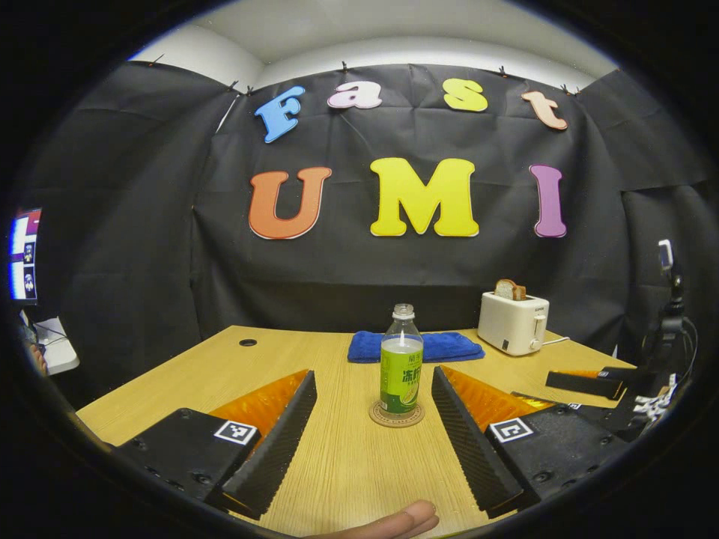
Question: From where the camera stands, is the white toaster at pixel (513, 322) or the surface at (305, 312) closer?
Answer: the white toaster at pixel (513, 322)

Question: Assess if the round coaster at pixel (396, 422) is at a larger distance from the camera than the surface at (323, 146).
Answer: no

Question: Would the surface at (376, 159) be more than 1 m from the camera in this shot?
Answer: no

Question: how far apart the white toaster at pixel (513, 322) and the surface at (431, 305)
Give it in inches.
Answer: 10.1 in

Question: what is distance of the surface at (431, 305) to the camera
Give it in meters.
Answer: 0.679 m

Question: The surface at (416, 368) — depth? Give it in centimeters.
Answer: 28.0 cm

